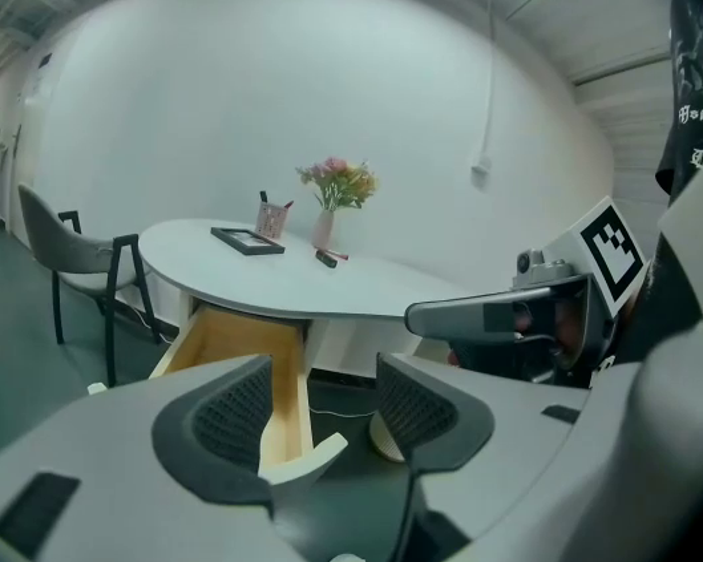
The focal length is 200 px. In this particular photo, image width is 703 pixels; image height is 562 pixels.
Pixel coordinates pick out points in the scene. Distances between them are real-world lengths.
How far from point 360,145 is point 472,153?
58.2 centimetres

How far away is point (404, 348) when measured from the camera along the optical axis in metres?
1.134

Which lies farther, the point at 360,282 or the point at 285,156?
the point at 285,156

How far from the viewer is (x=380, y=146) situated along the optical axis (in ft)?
2.461

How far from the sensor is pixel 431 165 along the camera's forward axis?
0.812 meters

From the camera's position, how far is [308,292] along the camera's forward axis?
1.052 ft

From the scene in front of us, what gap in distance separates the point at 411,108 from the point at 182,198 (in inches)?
44.55

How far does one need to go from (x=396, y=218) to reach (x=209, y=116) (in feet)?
3.194

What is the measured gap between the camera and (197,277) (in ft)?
0.757

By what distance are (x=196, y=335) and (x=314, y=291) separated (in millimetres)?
261

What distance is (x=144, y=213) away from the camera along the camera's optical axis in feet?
2.139

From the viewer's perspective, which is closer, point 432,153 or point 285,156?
point 285,156

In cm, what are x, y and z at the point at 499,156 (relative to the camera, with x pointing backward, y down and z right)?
(-84.9, -64.0, 81.8)

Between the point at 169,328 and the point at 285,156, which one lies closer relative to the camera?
the point at 285,156

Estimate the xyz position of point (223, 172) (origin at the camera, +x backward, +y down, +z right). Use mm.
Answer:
(-675, -461, -540)

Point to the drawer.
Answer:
[226, 354]

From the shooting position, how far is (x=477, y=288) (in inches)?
42.46

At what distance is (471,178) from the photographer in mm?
864
